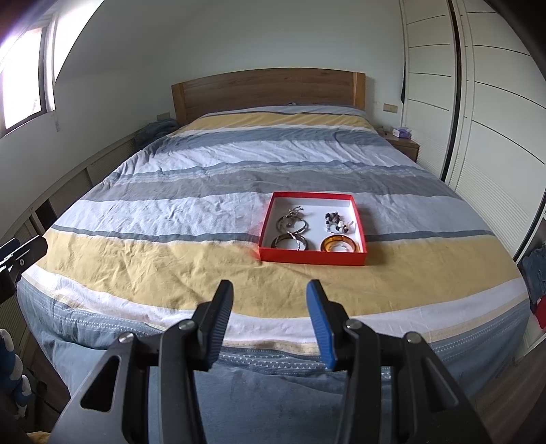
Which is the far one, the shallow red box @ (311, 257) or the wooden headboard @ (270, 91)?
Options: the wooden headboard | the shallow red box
the wooden headboard
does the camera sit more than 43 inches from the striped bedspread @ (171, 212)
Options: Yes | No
No
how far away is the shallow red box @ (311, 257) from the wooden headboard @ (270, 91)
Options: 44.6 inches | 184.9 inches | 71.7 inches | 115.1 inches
71.7 inches
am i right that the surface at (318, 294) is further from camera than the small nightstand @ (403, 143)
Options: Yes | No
No
